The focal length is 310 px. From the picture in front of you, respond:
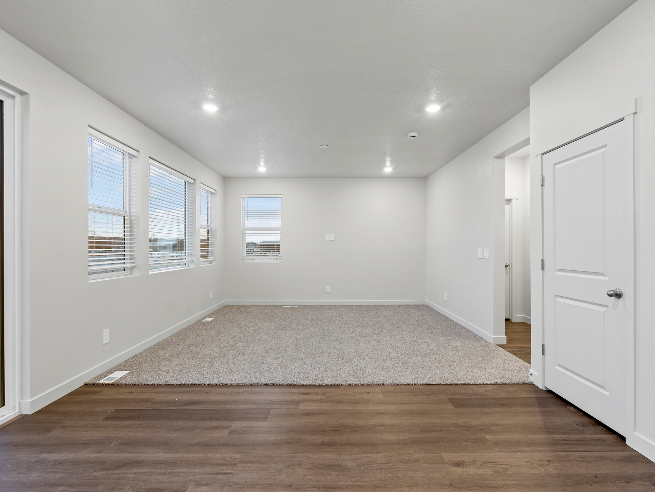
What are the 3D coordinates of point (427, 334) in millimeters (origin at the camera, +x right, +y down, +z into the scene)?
(1300, 1154, 4085)

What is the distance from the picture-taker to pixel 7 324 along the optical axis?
209 centimetres

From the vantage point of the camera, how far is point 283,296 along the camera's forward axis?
20.1 ft

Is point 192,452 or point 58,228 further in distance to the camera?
point 58,228

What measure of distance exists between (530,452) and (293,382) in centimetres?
169

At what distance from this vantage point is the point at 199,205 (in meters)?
5.04

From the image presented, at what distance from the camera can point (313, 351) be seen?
11.3ft

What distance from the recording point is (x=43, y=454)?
5.68ft

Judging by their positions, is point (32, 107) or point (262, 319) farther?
point (262, 319)

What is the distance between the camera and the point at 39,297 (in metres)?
2.22

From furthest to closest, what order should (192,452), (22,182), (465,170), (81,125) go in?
1. (465,170)
2. (81,125)
3. (22,182)
4. (192,452)

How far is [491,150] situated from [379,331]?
2.64 m

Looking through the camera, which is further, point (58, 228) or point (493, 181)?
point (493, 181)

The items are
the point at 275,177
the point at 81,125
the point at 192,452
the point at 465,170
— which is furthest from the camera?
the point at 275,177

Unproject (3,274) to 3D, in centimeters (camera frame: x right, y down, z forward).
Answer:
(-212, 18, 209)

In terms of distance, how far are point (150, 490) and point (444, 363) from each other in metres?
2.53

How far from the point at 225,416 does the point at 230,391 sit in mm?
388

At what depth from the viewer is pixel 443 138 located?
3893mm

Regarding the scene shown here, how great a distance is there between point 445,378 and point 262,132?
3198mm

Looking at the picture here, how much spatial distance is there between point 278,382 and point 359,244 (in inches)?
150

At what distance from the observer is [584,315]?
208 cm

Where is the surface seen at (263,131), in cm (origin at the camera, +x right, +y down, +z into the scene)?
(-73, -132, 363)

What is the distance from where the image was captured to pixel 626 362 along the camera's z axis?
1.77 metres
